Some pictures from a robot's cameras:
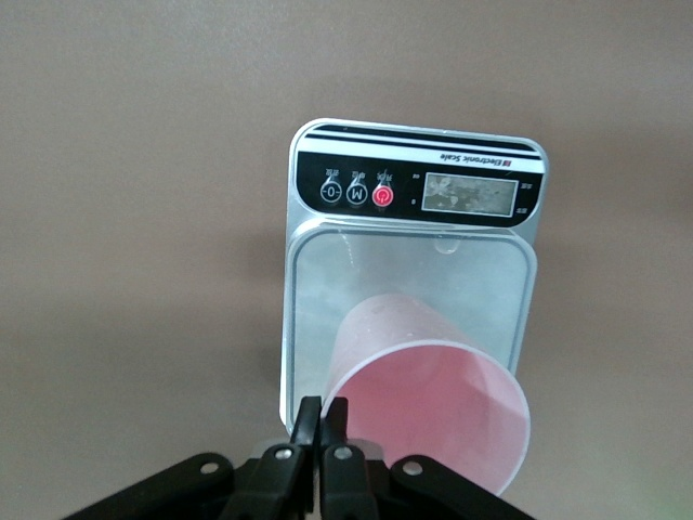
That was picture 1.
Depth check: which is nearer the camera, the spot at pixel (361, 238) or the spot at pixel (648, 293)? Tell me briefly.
The closer one is the spot at pixel (361, 238).

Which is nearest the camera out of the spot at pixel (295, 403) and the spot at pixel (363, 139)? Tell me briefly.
The spot at pixel (363, 139) is closer to the camera.

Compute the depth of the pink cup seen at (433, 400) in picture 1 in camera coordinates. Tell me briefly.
Estimated at 21.0 cm.

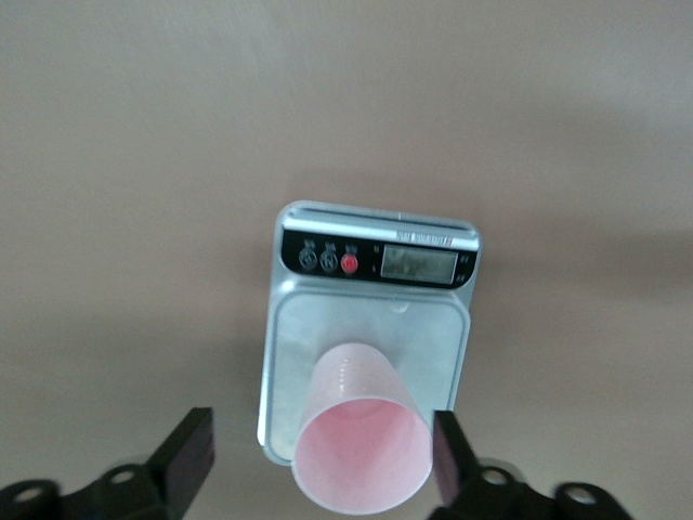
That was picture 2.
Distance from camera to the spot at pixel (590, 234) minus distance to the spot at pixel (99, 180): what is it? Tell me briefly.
The spot at pixel (590, 234) is farther by 4.8 cm.

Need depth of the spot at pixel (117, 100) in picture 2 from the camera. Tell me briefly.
Approximately 26.9 cm.

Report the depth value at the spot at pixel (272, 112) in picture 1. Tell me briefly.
23.7 cm from the camera.

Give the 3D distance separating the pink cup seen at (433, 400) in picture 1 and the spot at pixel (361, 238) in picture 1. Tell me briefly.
Around 9.3 cm.

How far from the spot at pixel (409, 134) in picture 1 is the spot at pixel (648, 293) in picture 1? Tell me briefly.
About 20.7 cm, straight-line.

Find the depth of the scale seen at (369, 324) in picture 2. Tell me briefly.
Somewhere near 29.7 cm.

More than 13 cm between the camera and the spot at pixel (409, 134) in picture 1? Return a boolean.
True

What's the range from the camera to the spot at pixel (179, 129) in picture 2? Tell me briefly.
Approximately 27.8 cm.

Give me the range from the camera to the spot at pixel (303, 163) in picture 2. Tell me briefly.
29.2 cm from the camera.

